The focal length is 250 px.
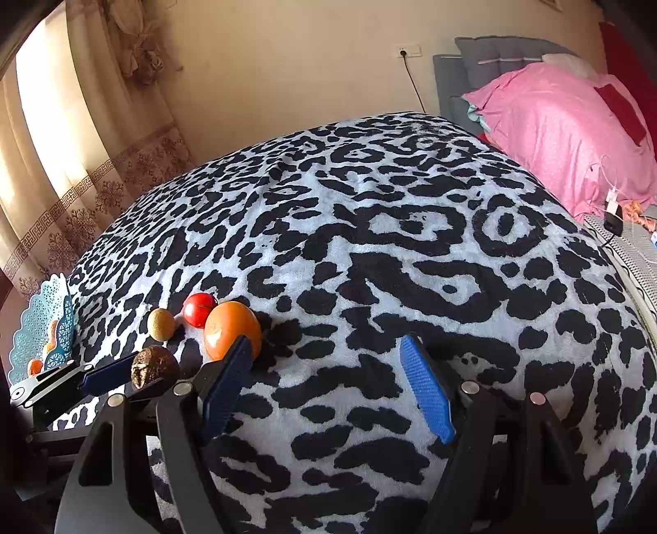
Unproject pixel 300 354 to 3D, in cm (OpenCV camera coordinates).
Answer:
(-1.5, 4.9, 14.4)

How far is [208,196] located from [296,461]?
35.0 cm

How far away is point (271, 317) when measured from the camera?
167 mm

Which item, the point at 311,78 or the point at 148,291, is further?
the point at 311,78

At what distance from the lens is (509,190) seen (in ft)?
0.62

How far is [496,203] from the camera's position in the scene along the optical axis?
18.3 centimetres

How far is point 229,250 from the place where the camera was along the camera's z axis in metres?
0.23

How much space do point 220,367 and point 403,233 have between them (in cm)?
15.7

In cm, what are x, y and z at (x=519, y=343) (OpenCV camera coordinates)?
(11.0, 4.1, 10.9)

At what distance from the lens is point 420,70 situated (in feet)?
3.74

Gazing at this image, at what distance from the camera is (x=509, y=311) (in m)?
0.12

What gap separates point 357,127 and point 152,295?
0.40 m

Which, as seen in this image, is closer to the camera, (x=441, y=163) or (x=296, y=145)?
(x=441, y=163)

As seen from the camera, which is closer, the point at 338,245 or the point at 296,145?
the point at 338,245

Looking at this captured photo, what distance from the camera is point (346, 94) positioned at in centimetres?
126.4

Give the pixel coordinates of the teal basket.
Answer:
(39,324)

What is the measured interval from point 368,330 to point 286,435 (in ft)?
0.25

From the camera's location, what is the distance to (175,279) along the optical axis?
22.4cm
